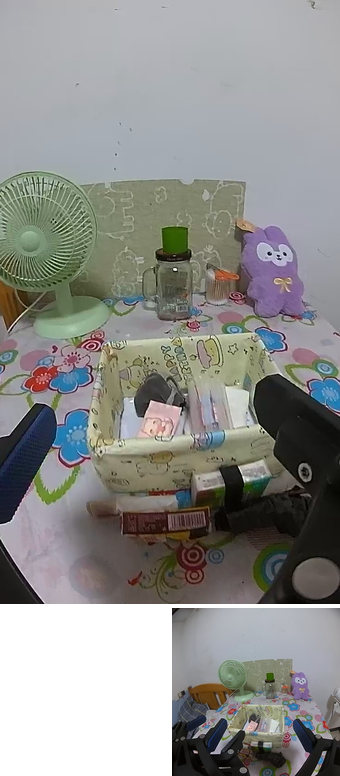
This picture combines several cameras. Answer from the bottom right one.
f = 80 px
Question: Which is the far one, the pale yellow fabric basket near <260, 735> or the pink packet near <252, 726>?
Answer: the pink packet

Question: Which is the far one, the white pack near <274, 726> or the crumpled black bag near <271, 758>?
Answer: the white pack

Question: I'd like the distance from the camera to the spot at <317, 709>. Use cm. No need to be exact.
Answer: 38 cm

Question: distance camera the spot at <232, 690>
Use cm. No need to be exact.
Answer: 77 cm

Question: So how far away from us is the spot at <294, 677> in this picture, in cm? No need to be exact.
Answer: 56 cm

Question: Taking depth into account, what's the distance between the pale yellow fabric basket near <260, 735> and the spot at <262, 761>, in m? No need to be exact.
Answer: 0.11 m

